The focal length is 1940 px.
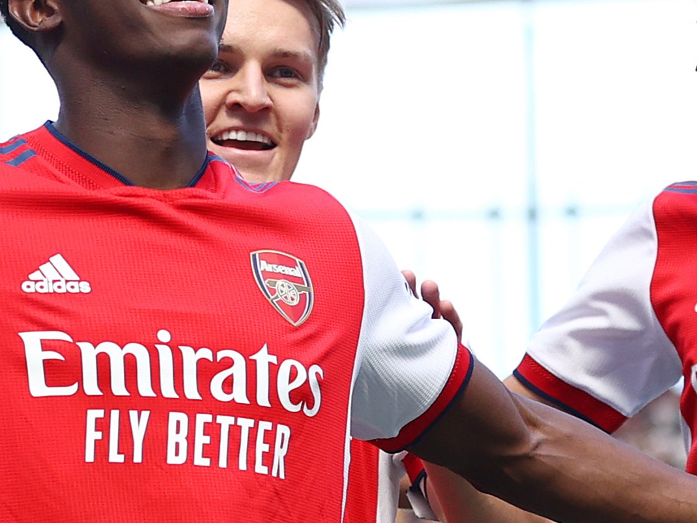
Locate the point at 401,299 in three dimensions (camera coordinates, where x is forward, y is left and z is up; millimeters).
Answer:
(3340, -92, -66)

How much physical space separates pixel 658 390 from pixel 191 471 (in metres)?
2.03

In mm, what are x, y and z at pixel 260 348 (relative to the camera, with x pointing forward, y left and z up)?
(3020, 136, -135)

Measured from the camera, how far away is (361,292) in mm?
3245

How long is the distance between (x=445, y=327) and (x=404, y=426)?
0.60 feet

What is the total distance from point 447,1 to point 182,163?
29.1m

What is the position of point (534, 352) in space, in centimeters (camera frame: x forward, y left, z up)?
(465, -45, -22)

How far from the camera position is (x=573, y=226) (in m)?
41.4

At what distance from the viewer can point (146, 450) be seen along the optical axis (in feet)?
9.49

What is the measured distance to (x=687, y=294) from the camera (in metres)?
4.43

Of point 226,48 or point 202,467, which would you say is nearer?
point 202,467

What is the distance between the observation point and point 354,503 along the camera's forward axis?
414 cm

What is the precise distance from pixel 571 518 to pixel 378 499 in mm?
1014

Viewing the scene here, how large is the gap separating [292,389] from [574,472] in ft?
1.91

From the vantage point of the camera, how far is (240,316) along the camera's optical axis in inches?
119

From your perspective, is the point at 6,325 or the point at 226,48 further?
the point at 226,48

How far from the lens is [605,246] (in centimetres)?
468

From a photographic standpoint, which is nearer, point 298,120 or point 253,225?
point 253,225

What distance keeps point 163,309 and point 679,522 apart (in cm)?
99

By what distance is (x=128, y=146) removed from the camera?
317 centimetres

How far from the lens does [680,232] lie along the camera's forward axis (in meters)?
4.55
